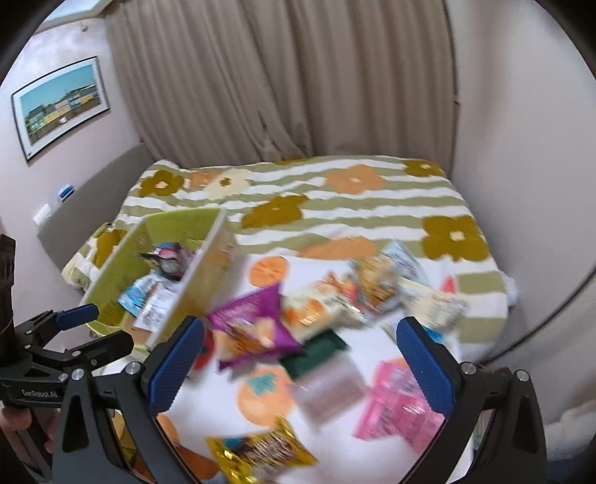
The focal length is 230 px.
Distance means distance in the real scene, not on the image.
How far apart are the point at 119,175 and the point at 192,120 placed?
61.8 cm

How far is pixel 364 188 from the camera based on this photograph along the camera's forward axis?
0.932 metres

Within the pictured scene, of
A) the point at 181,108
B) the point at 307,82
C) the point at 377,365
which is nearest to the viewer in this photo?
the point at 377,365

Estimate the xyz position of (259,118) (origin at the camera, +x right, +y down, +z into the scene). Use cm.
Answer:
(-23.4, -80.2, 118.6)

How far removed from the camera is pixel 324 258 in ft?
2.269

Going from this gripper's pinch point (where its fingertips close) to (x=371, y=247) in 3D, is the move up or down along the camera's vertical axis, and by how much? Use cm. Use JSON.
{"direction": "up", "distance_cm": 5.4}

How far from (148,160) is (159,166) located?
0.199 meters

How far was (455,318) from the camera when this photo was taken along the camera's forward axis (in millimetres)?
225

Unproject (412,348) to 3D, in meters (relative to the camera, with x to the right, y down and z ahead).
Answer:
(0.050, 0.042, 0.085)

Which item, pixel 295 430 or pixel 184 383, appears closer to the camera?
pixel 295 430

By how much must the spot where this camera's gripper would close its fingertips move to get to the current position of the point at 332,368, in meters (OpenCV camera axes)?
(0.042, 0.111, 0.134)

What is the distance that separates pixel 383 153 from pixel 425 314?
1259mm

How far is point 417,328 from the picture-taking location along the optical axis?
0.088 m

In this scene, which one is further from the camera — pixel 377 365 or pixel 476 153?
pixel 476 153

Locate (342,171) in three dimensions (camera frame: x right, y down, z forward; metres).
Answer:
(0.215, -0.399, 1.051)

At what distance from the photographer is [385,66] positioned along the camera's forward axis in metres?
0.849

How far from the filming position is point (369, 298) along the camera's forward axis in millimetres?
319

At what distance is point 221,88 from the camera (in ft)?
3.464

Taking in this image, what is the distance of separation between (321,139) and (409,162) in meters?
0.537

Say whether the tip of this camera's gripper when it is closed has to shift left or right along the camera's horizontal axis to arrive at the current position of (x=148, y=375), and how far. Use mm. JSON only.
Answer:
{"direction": "left", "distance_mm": 53}

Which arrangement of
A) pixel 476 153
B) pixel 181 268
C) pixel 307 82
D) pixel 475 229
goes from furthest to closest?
pixel 307 82
pixel 476 153
pixel 475 229
pixel 181 268

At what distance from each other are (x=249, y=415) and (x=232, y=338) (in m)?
0.115

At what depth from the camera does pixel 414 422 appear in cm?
17.1

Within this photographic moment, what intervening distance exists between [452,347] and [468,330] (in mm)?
316

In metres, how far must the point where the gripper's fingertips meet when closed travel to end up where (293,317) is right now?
0.193

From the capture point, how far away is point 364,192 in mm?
909

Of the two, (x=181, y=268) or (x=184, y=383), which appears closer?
(x=184, y=383)
